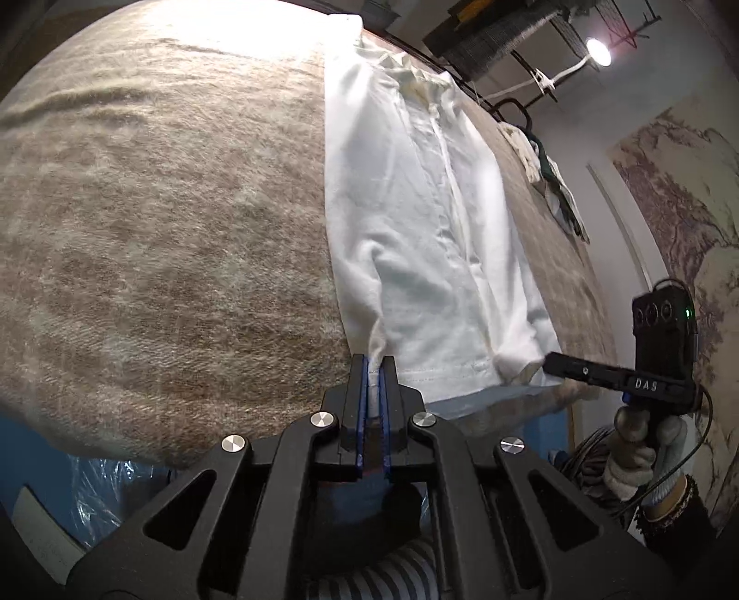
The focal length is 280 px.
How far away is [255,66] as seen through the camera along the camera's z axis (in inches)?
6.88

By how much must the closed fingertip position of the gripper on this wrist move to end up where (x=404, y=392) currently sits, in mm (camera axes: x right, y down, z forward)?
(13, 3, -28)

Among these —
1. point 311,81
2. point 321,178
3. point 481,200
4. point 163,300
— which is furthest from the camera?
point 481,200

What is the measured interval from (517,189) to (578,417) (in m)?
1.20

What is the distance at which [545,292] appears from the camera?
289 mm

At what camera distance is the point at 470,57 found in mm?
674

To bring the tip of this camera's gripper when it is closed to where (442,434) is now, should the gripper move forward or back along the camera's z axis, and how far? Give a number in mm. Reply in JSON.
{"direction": "back", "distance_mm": 56}

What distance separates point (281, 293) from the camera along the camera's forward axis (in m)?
0.12

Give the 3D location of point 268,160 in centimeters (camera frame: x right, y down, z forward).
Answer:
(-6.0, -7.6, 14.5)

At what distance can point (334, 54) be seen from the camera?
25.3cm

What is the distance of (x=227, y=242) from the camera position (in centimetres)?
11.6

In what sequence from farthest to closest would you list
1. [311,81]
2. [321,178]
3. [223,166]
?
1. [311,81]
2. [321,178]
3. [223,166]

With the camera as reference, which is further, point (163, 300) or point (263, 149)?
point (263, 149)

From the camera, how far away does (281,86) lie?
0.591 feet

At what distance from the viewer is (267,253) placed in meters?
0.13

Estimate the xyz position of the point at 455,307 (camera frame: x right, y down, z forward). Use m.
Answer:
(0.053, 0.009, 0.172)

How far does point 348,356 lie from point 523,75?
193.4 cm

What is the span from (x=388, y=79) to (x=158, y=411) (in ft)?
1.17

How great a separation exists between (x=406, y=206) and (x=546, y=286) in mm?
224

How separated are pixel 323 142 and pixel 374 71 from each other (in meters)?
0.18

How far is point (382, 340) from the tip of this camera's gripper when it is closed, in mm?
14

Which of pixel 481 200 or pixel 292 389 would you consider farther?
pixel 481 200

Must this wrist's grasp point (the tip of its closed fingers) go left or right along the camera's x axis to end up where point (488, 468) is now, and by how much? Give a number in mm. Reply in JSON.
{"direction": "right", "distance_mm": 33}

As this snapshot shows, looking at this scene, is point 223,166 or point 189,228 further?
point 223,166

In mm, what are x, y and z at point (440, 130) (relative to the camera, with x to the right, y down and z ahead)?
(78, -180, 274)

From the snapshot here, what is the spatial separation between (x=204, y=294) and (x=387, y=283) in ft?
0.30

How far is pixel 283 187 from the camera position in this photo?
0.14 metres
